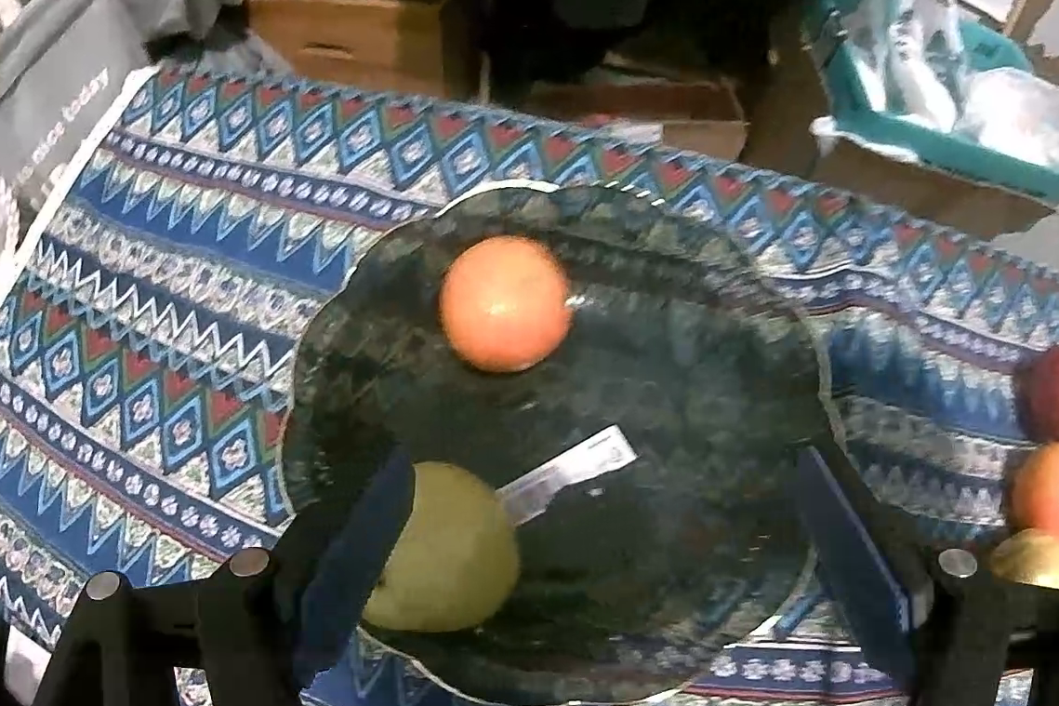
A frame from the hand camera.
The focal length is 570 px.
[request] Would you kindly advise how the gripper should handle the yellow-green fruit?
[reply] Close the jaws gently around its sides so that it isn't bruised.
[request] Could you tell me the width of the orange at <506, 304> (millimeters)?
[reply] 61 mm, roughly.
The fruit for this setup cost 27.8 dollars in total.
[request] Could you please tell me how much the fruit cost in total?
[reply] 27.8 dollars.
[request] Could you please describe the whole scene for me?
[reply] A robot gripper is positioned over a dark, see-through plate with a wavy rim, which holds an orange fruit and a yellow-green fruit. The plate rests on a patterned cloth with blue, white and red geometric designs, and a few more round items sit at the right edge. Cardboard boxes and a teal bin with plastic bags are in the background.
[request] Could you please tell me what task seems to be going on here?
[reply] Picking or placing fruit on a plate.
